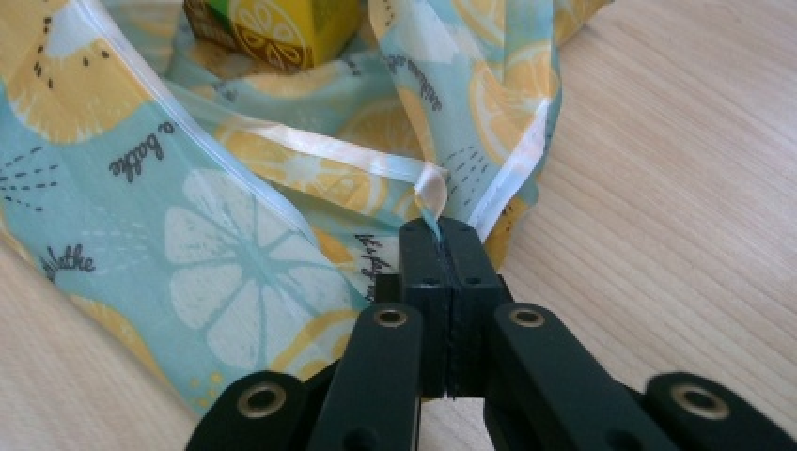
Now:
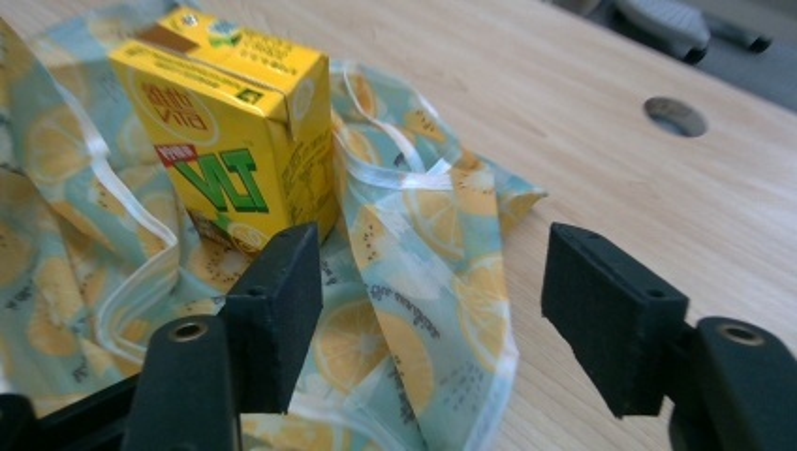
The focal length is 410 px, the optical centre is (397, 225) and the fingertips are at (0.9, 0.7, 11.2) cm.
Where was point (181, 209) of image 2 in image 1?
[179, 4]
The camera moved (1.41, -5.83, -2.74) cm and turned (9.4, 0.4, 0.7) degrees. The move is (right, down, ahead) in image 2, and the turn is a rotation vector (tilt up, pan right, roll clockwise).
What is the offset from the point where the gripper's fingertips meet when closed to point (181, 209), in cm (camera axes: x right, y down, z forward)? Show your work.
In image 1: (179, 4)
Lens distortion: small
Corrected for the turn = (179, 4) rotated by (-9.4, -0.4, -0.7) degrees = (188, 86)
Shift in y = 86 - 209 = -123 px
Pixels from centre = 86 - 225 = -139 px
Depth = (focal length * move down - pixels from centre * move ahead) / shift = (410 * (-5.83) - (-139) * (-2.74)) / (-123) = (-2390.3 - 380.86) / (-123) = -2771.16 / (-123) = 22.5 cm
Right of the camera = (x - centre x) * depth / focal length = (181 - 397) * 22.5 / 410 = -11.9 cm
Down from the camera = (y - centre y) * depth / focal length = (209 - 225) * 22.5 / 410 = -0.9 cm
Offset = (right, down, depth) - fingertips = (-11.9, -0.9, 22.5) - (0.9, 0.7, 11.2) = (-12.8, -1.6, 11.3) cm
Between the fingers? no
